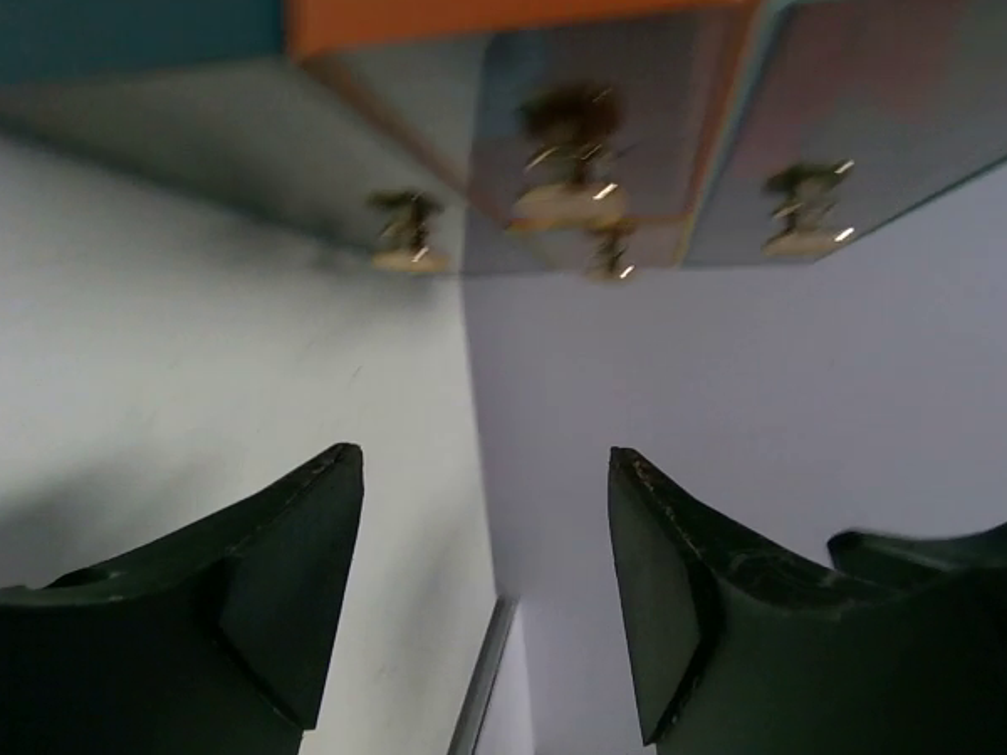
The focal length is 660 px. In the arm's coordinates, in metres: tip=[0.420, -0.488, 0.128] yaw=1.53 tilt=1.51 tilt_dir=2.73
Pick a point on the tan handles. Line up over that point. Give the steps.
Tan handles: at (569, 203)
Spot straight below the gripper: (89, 471)
Offset right in the picture ≈ 0.008 m
Offset up in the picture ≈ 0.070 m
Picture right, in the arm's axes = (cos(yaw), sin(yaw)) = (cos(1.53), sin(1.53)) = (0.041, 0.999)
Picture up, in the arm's axes = (-sin(yaw), cos(yaw)) = (-0.999, 0.041)
Move = offset right × picture right + offset up × picture up = 0.008 × (0.041, 0.999) + 0.070 × (-0.999, 0.041) = (-0.070, 0.011) m
Target = tip + move = (0.420, -0.488) + (-0.070, 0.011) = (0.350, -0.477) m
Length of the move = √((-0.070)² + 0.011²) = 0.071 m
Lined up before the move (within 0.02 m)? 0.071 ≥ 0.02, so no
